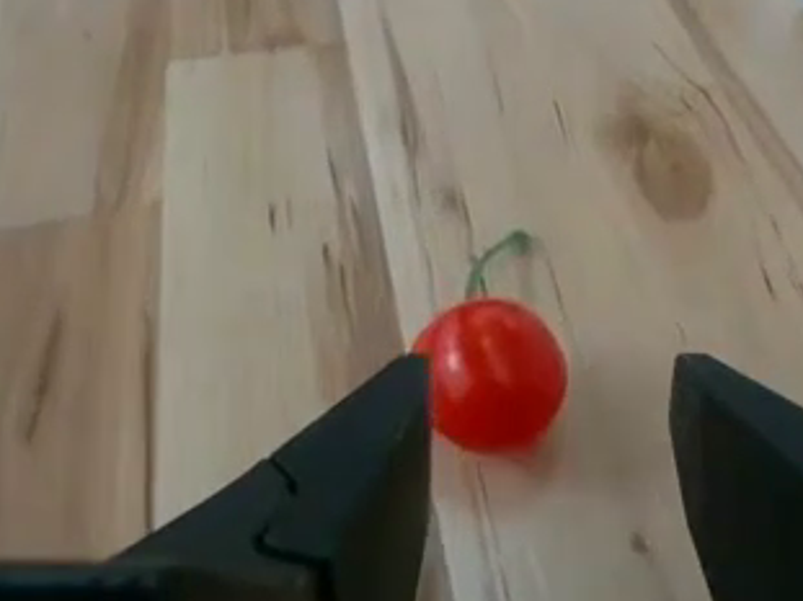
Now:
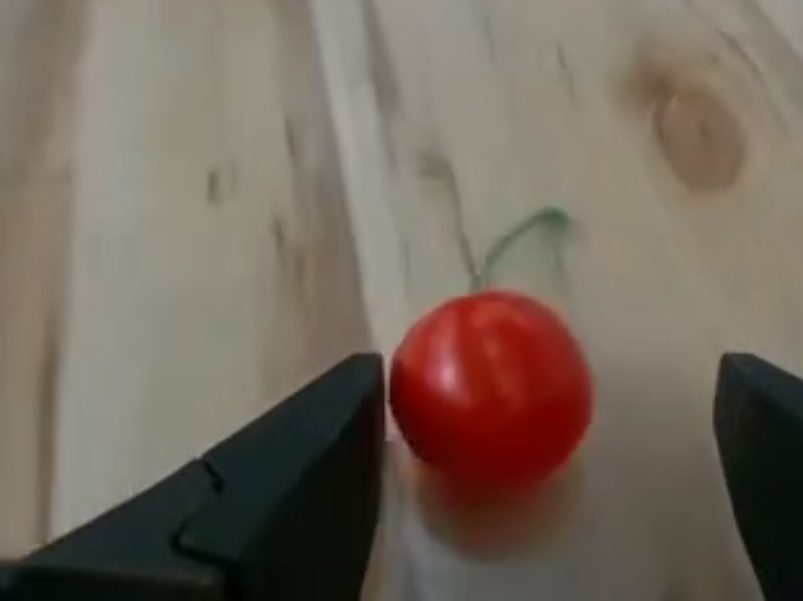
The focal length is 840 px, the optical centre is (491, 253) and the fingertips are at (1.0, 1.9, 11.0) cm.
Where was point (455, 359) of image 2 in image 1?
[458, 354]
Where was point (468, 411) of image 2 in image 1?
[467, 395]
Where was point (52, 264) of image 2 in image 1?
[148, 279]
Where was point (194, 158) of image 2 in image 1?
[257, 194]
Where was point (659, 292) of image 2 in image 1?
[632, 301]
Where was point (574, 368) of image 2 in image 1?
[552, 359]
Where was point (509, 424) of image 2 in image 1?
[500, 404]
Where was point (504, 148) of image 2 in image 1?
[508, 185]
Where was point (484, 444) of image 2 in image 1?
[480, 421]
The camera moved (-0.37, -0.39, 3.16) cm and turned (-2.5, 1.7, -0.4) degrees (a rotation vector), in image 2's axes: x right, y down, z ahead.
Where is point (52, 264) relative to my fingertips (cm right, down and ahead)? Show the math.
In image 1: (148, 279)
Lens distortion: small
Without the rotation = (148, 279) rotated by (2.5, -1.7, 0.4) degrees = (119, 240)
Parallax in x = 119 - 52 = 67 px
Pixels from centre = 119 - 491 = -372 px
Depth = (focal length * move right - pixels from centre * move ahead) / parallax = (840 * (-0.37) - (-372) * 3.16) / 67 = (-310.8 - (-1175.52)) / 67 = 864.72 / 67 = 12.9 cm
Right of the camera = (x - centre x) * depth / focal length = (52 - 491) * 12.9 / 840 = -6.7 cm
Down from the camera = (y - centre y) * depth / focal length = (264 - 253) * 12.9 / 840 = 0.2 cm
From the fingertips = (right, down, depth) - fingertips = (-6.7, 0.2, 12.9) - (1.0, 1.9, 11.0) = (-7.7, -1.7, 1.9) cm
Between the fingers? no
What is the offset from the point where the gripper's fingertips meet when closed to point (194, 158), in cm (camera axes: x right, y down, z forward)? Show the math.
In image 1: (257, 194)
Lens distortion: small
Without the rotation = (257, 194) rotated by (2.5, -1.7, 0.4) degrees = (229, 155)
Parallax in x = 229 - 194 = 35 px
Pixels from centre = 229 - 491 = -262 px
Depth = (focal length * move right - pixels from centre * move ahead) / parallax = (840 * (-0.37) - (-262) * 3.16) / 35 = (-310.8 - (-827.92)) / 35 = 517.12 / 35 = 14.8 cm
Right of the camera = (x - centre x) * depth / focal length = (194 - 491) * 14.8 / 840 = -5.2 cm
Down from the camera = (y - centre y) * depth / focal length = (158 - 253) * 14.8 / 840 = -1.7 cm
From the fingertips = (right, down, depth) - fingertips = (-5.2, -1.7, 14.8) - (1.0, 1.9, 11.0) = (-6.2, -3.6, 3.8) cm
Between the fingers? no
